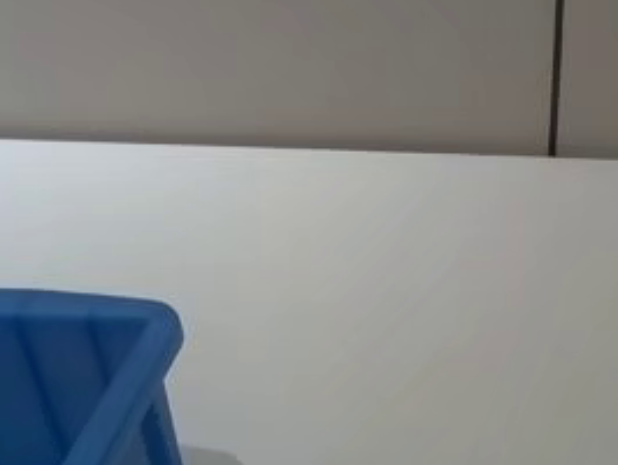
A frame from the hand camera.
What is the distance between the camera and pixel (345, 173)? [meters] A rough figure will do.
Roughly 0.49 m.
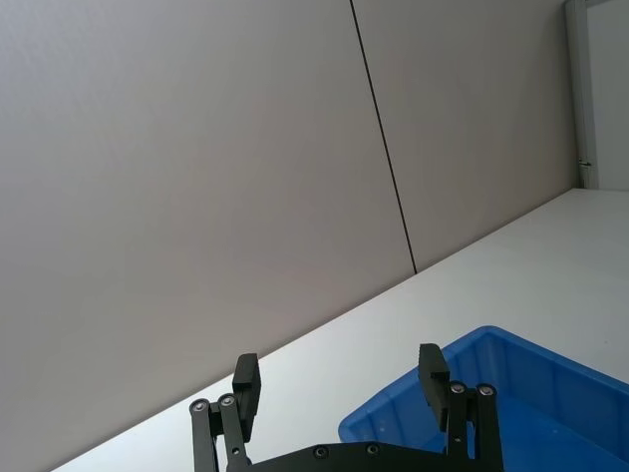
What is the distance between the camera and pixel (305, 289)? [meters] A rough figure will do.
Roughly 0.55 m.
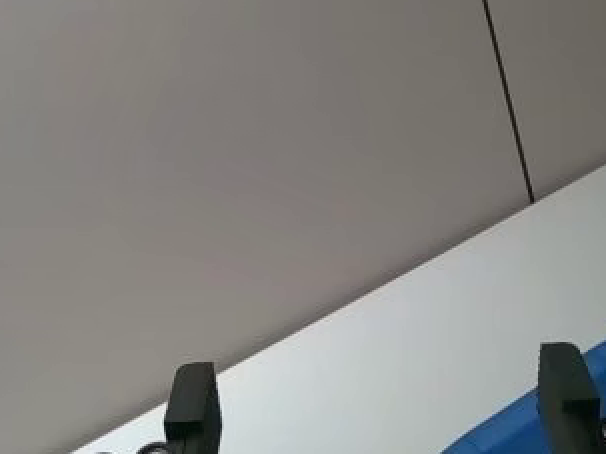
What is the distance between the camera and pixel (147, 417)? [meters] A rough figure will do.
Roughly 0.53 m.
